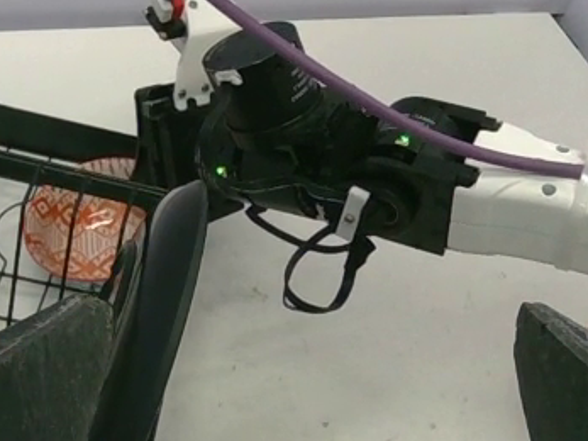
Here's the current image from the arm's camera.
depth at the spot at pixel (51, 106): 71 centimeters
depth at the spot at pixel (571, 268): 39 centimeters
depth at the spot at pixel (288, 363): 61 centimeters
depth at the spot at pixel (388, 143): 40 centimeters
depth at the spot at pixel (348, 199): 41 centimeters
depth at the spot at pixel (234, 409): 58 centimeters
